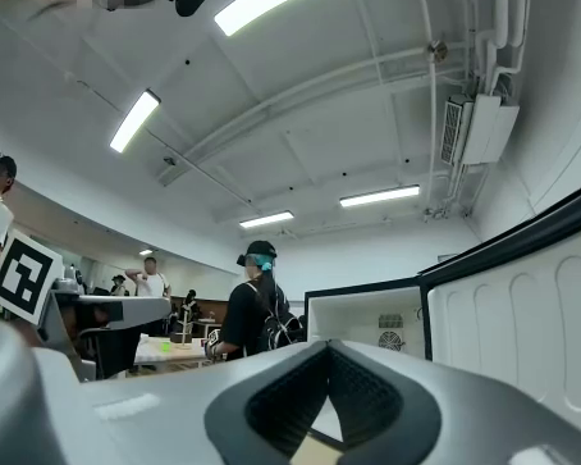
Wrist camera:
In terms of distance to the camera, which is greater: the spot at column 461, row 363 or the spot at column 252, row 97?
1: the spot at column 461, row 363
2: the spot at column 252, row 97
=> 2
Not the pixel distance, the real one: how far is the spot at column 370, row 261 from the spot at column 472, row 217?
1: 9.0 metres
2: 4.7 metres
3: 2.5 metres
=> 3
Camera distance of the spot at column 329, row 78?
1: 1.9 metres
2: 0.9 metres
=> 1
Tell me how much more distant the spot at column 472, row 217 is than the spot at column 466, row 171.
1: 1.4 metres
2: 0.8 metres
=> 2
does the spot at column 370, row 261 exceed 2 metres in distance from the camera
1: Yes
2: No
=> 1
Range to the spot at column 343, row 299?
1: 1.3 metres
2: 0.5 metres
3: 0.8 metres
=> 2
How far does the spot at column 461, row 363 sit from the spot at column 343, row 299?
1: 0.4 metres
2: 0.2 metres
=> 1
